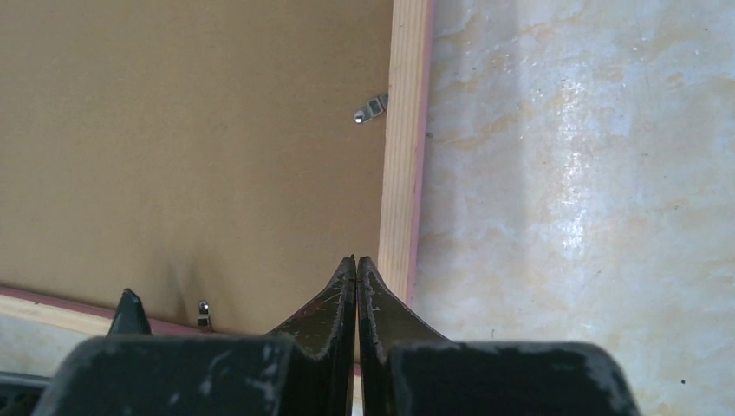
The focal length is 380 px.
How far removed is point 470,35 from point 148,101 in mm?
233

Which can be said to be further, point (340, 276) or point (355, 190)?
point (355, 190)

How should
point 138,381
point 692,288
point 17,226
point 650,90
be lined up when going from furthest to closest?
point 17,226
point 692,288
point 650,90
point 138,381

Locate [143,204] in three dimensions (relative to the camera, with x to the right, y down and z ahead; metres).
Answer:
(-0.181, -0.004, 0.299)

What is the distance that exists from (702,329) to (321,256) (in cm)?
24.8

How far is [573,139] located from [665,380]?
178mm

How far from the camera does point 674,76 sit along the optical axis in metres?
0.193

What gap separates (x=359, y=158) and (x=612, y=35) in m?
0.154

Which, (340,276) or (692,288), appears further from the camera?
(692,288)

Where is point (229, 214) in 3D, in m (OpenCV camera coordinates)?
(-0.104, 0.003, 0.279)

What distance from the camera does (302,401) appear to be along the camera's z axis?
4.3 centimetres

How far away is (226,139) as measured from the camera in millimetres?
267

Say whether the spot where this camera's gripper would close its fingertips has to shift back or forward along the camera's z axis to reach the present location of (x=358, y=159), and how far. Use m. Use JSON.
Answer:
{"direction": "forward", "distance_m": 0.093}

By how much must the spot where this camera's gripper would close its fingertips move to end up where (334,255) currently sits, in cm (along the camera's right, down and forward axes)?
(-1.9, 1.1, 11.3)

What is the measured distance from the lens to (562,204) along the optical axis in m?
0.230

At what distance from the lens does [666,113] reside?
0.654 ft

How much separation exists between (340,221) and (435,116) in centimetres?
9.2

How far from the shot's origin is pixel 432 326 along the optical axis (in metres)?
0.287

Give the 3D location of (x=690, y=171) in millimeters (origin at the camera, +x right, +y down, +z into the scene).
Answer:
(179, -22, 205)

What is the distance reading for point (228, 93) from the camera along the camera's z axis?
10.18 inches

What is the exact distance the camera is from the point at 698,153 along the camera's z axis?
0.202 m

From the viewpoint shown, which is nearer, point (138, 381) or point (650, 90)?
point (138, 381)

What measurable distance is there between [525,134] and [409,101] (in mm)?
74

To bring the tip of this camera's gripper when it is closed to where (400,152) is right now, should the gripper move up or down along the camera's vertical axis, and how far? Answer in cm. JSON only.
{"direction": "up", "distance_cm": 5.4}

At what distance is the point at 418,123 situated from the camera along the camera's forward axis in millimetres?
209

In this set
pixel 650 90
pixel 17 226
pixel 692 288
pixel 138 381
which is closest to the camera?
pixel 138 381

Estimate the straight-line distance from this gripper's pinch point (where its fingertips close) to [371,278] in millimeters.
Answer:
36
